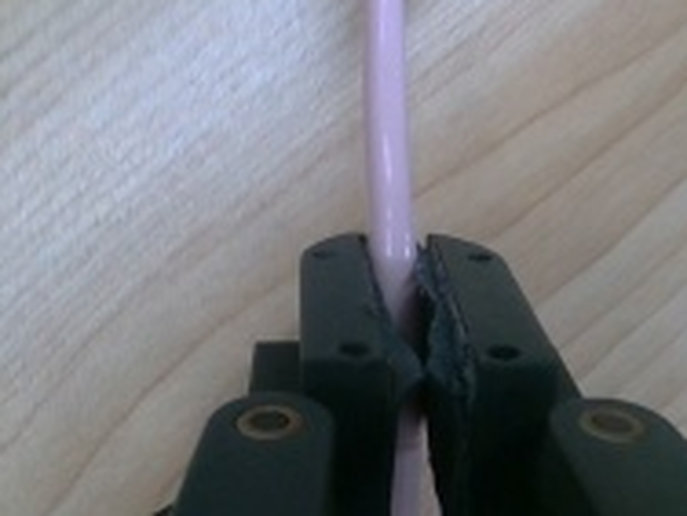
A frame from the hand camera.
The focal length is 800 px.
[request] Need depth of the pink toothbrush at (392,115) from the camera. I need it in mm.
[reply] Maybe 119 mm.
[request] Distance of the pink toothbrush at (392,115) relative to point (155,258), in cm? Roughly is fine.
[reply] Somewhere around 5 cm.
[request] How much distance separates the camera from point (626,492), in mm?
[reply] Looks like 66 mm.
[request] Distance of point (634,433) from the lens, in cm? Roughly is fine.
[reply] Maybe 8 cm.
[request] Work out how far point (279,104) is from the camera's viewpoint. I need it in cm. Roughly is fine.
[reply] The depth is 13 cm.
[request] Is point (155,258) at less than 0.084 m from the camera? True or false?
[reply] False.
